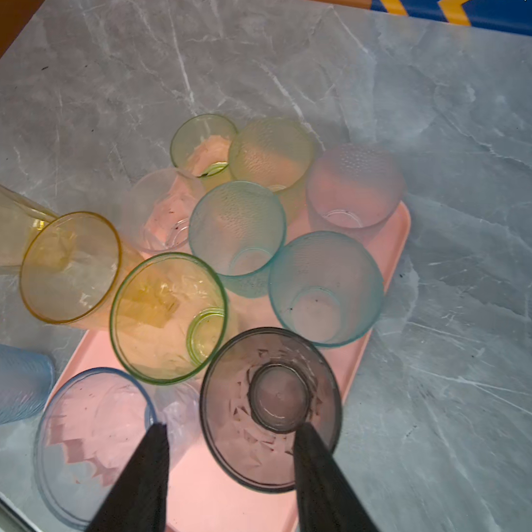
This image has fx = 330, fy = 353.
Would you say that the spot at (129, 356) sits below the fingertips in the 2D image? no
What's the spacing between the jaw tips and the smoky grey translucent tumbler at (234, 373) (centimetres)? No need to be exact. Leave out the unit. 13
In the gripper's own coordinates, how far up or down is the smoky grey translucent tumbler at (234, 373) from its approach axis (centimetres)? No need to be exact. 8 down
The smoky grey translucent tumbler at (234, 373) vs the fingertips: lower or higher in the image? higher
